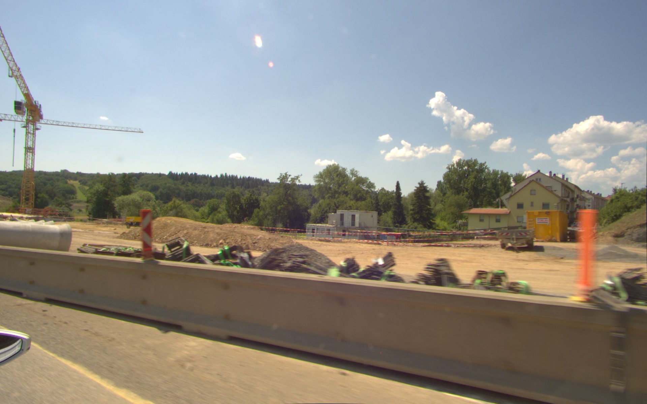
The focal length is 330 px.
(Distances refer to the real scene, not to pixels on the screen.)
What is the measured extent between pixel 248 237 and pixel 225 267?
13.2 m

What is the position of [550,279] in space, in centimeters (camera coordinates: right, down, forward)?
(766, 232, 1120)

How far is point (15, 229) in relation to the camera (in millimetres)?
13062

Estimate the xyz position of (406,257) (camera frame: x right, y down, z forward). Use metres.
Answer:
(4.40, 2.52, 17.67)

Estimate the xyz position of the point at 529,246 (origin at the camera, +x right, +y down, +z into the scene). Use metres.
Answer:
(12.41, 2.23, 19.94)

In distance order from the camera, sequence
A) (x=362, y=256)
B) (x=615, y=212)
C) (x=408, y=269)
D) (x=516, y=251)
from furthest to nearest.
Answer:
(x=615, y=212), (x=516, y=251), (x=362, y=256), (x=408, y=269)

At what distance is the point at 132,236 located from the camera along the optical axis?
26.4 meters

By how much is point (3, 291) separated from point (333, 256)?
13743 mm

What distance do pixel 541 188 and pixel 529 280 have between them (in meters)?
68.0

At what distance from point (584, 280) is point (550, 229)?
20.4 m

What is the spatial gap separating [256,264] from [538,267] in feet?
39.7

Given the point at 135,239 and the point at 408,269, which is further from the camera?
the point at 135,239

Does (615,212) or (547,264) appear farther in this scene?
(615,212)

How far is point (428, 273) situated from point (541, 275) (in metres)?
4.22

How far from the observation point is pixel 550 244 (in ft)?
80.1

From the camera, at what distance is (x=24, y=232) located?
13.2m

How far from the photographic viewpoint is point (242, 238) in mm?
21454

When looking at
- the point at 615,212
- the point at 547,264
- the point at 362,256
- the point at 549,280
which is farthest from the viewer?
the point at 615,212

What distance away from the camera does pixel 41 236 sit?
1365 centimetres

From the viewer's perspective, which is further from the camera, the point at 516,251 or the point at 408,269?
the point at 516,251

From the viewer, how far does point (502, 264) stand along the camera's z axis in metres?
15.2

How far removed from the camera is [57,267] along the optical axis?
559 centimetres

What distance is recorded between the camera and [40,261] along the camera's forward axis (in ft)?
19.3
